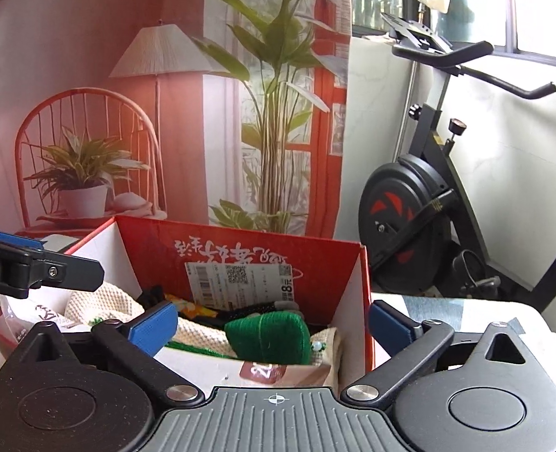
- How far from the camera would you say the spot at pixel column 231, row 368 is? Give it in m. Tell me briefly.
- 0.166 m.
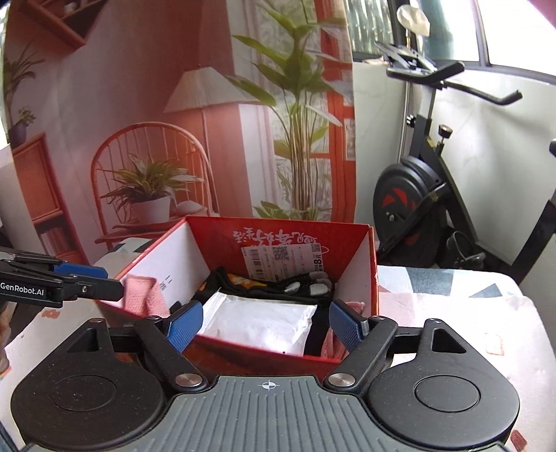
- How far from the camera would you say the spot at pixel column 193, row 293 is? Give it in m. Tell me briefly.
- 0.427 m.
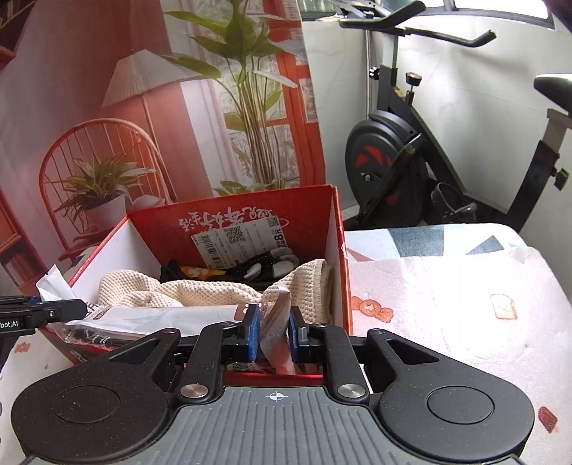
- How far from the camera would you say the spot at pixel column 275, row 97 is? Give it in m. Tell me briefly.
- 0.692 m.
